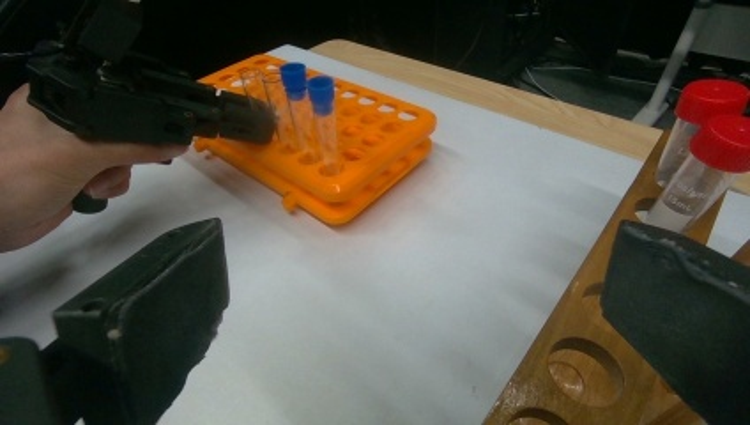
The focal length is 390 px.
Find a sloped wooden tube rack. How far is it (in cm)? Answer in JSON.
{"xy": [584, 381], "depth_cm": 12.8}
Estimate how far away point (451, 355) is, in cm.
21.8
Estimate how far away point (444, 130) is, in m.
0.382
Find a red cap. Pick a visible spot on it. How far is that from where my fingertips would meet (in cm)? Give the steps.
Where the fingertips would meet: at (404, 234), depth ≈ 11.2 cm
Red cap: at (720, 144), depth ≈ 13.2 cm
Ahead = object depth - fingertip depth = 13.2 - 11.2 = 2.0 cm
Right of the fingertips ≈ 11.1 cm
Down from the fingertips ≈ -3.0 cm
Total distance = √(ahead² + right² + down²) = √(2.0² + 11.1² + (-3.0)²) = 11.7 cm
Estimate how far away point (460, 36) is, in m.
1.458
